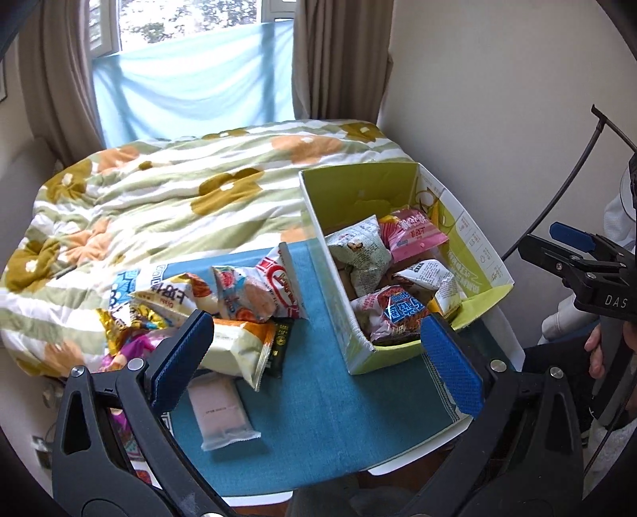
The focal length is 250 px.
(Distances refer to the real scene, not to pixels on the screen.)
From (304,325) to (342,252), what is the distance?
0.409 feet

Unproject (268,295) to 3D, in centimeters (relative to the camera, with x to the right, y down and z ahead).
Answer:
(-6.5, 6.7, 31.0)

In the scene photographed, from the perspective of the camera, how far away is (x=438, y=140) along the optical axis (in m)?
0.982

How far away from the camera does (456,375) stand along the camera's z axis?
0.074 m

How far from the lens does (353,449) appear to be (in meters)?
0.233

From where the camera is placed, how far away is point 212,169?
34.36 inches

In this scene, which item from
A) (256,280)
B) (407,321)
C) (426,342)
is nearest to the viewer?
(426,342)

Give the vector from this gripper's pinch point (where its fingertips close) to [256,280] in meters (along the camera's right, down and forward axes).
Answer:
(-0.083, 0.014, 0.189)

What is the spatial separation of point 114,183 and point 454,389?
1.250 m

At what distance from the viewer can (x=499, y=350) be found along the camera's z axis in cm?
28.9

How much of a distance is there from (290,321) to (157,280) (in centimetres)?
26.2

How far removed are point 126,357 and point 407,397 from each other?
38.9 centimetres

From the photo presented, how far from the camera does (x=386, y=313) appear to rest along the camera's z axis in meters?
0.279

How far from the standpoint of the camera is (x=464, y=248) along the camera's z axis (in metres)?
0.366

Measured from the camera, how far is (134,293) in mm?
268

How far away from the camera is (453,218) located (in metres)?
0.386

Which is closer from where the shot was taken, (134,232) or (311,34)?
(134,232)

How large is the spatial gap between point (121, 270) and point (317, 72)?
4.282ft

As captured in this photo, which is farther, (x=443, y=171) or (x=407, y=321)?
(x=443, y=171)

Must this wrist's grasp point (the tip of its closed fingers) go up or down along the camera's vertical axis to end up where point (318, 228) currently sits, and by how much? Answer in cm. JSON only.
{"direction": "up", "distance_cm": 5.4}

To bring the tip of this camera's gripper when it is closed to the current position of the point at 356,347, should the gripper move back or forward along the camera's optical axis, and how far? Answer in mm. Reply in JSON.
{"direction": "forward", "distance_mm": 109}

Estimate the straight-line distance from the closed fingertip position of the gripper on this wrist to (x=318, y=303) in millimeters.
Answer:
259

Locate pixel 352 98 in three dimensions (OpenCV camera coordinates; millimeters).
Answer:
(215, -905, 1320)

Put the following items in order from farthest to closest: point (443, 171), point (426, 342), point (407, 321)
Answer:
point (443, 171) → point (407, 321) → point (426, 342)

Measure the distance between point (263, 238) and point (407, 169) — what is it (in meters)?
0.423

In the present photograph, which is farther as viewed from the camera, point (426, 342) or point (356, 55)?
point (356, 55)

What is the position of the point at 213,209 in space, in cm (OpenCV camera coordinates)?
(-34.1, -11.1, 74.4)
